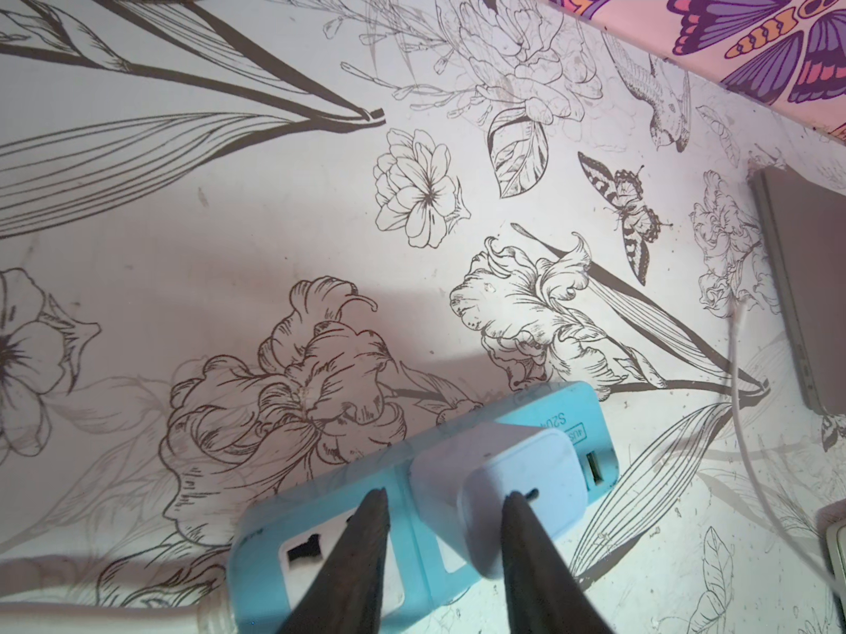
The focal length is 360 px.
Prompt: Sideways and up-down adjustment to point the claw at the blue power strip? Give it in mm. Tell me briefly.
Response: The move is 52mm to the left and 19mm down.

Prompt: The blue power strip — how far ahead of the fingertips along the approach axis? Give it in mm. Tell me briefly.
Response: 9mm ahead.

